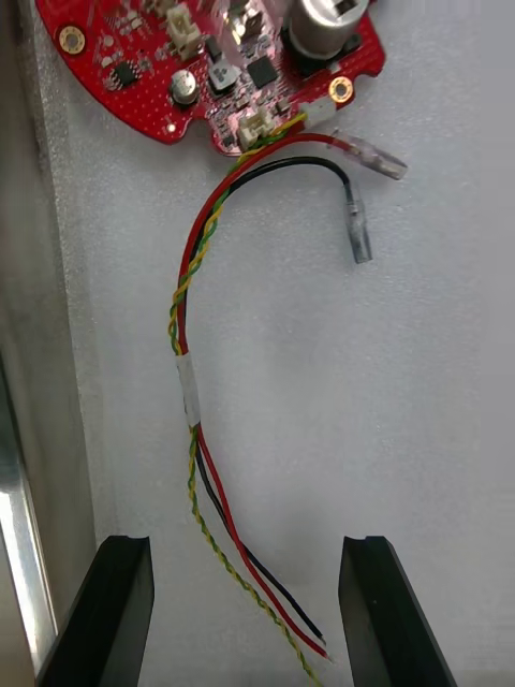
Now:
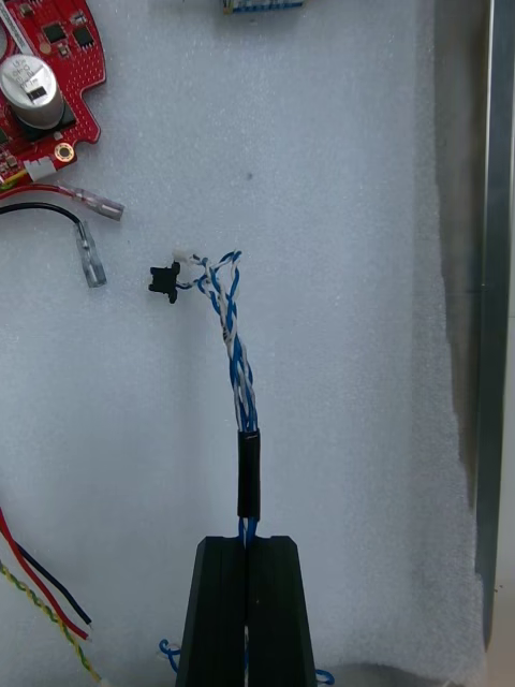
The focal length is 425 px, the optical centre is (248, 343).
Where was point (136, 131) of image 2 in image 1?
[425, 57]
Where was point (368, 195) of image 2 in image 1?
out of view
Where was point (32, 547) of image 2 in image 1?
[257, 547]
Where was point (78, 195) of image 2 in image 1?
[354, 147]
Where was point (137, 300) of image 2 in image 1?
[402, 278]
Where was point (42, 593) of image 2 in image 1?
[265, 593]
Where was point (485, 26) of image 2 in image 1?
out of view
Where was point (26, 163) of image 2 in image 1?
[304, 106]
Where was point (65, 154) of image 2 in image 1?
[342, 91]
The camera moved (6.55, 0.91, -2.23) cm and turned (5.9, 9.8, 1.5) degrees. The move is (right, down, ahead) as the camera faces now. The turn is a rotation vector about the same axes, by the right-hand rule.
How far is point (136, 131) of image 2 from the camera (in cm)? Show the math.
In image 1: (425, 57)
Lens distortion: small
With the camera's turn undone = (425, 57) rotated by (-5.9, -9.8, -1.5) degrees = (331, 126)
Parallax in x = 331 − 136 = 195 px
Pixels from centre = 331 − 248 = 83 px
Depth = (focal length × move right − pixels from centre × move ahead) ÷ parallax = (425 × 6.55 − 83 × (-2.23)) ÷ 195 = (2783.75 − (-185.09)) ÷ 195 = 2968.84 ÷ 195 = 15.2 cm
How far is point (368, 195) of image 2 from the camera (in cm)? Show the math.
In image 1: out of view, so can't triangulate
Estimated depth ≈ 16.8 cm
